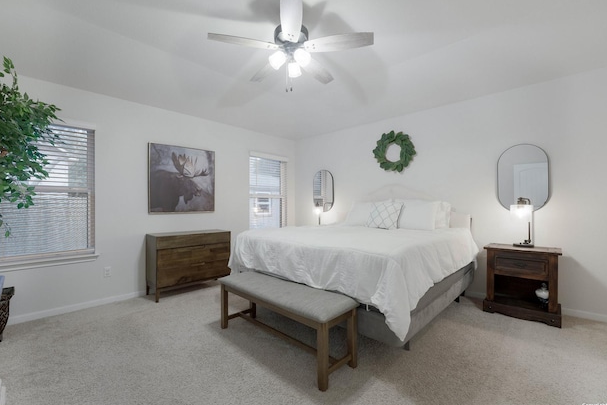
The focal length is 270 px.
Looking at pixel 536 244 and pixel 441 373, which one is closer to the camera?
pixel 441 373

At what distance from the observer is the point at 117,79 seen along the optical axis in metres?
2.90

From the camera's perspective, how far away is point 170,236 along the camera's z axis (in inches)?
130

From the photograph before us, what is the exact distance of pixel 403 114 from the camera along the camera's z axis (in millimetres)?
3940

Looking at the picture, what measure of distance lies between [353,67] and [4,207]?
3693 millimetres

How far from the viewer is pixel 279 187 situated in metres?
5.30

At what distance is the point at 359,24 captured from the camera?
2.19 meters

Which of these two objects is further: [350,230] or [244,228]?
[244,228]

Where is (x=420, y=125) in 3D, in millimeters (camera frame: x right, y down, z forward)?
(1645, -1083, 3816)

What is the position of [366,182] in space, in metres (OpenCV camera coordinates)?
(1.02, -0.32, 4.40)

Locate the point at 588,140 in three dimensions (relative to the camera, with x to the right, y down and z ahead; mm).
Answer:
(2872, -625, 2731)

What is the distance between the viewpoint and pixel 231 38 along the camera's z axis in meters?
1.90

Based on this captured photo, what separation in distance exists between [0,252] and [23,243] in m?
0.17

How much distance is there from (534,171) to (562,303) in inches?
56.3

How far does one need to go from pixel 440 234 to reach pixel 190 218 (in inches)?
128

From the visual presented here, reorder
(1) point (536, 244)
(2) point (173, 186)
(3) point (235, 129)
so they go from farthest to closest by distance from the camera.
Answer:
(3) point (235, 129), (2) point (173, 186), (1) point (536, 244)

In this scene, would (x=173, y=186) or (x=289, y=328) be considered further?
(x=173, y=186)

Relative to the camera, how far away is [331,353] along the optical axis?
6.93 feet

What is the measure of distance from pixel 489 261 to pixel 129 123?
4.44 meters

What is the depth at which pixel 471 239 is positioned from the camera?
3194 millimetres

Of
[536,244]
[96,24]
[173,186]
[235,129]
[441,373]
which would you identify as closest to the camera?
[441,373]

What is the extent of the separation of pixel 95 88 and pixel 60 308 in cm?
239

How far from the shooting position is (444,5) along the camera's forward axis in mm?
1976
